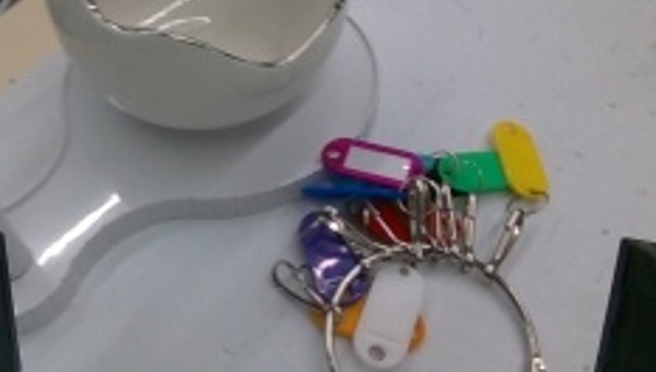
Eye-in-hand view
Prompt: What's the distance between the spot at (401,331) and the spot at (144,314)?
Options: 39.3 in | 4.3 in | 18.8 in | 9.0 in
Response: 4.3 in

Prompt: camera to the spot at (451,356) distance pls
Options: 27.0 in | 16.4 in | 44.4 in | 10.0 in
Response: 10.0 in

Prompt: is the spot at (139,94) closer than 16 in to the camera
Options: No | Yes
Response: Yes

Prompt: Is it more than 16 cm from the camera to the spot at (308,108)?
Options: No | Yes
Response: Yes

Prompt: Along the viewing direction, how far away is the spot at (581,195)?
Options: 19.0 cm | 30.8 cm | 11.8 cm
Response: 30.8 cm

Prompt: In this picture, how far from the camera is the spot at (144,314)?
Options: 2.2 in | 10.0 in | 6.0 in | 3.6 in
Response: 10.0 in

